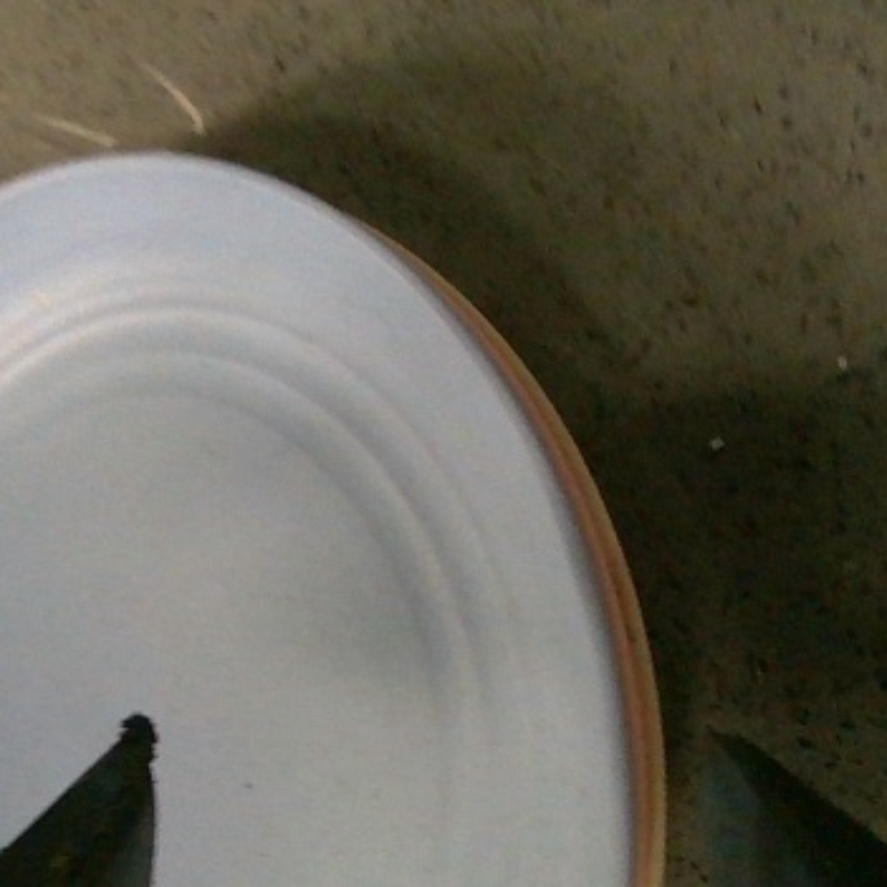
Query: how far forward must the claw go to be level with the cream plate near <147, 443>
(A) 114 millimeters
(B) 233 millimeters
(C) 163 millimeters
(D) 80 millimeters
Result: A
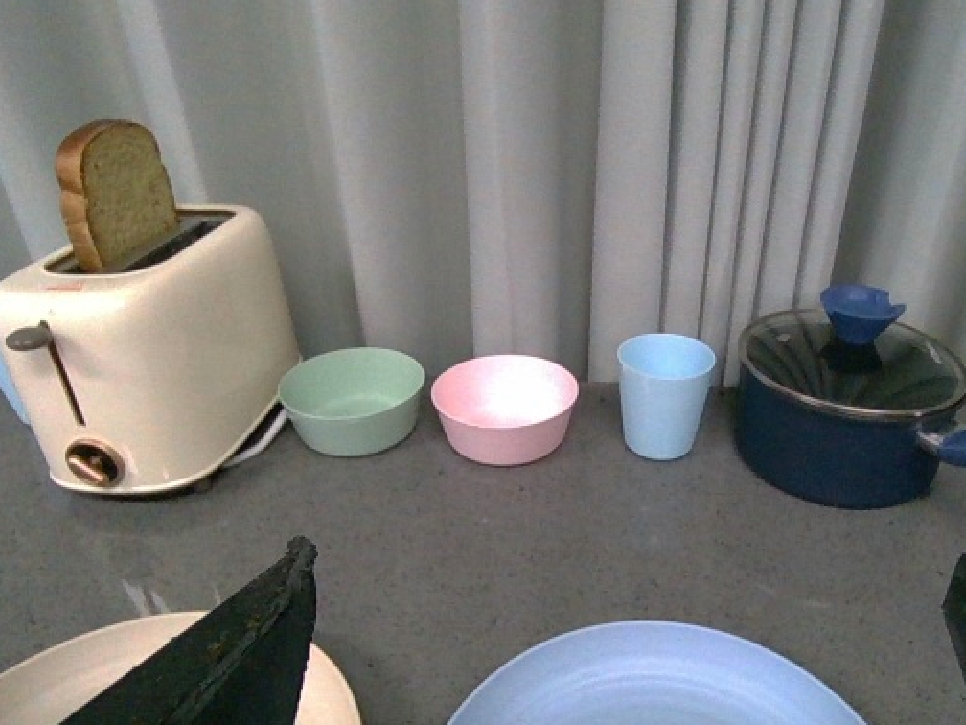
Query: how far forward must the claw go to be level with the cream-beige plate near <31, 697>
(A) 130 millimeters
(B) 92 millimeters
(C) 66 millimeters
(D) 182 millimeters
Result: D
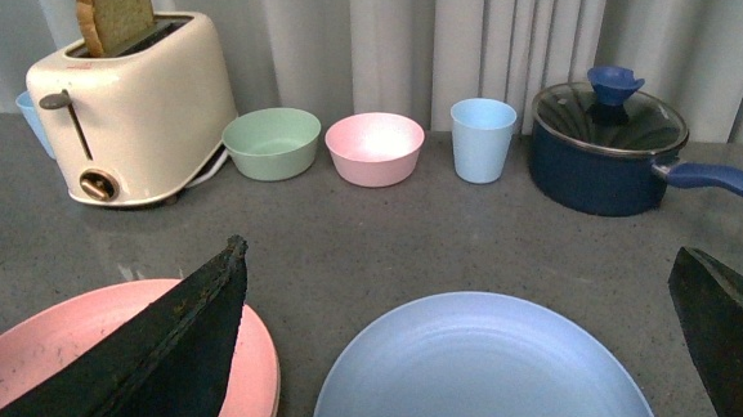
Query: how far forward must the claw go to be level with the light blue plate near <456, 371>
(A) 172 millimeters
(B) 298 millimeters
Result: A
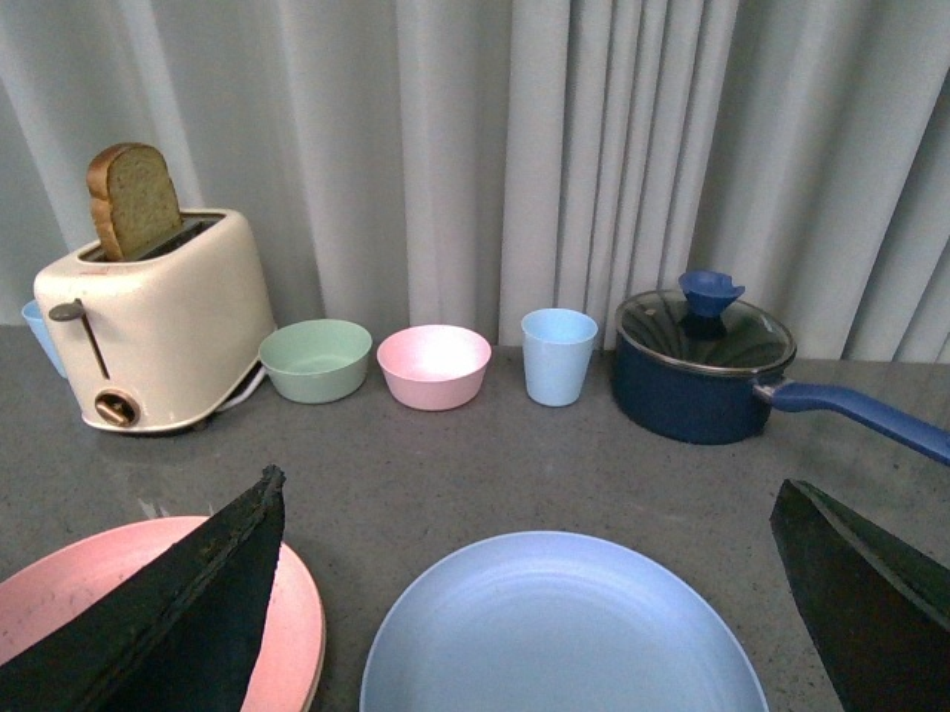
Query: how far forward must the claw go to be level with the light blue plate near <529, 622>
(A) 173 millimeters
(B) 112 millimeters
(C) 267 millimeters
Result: A
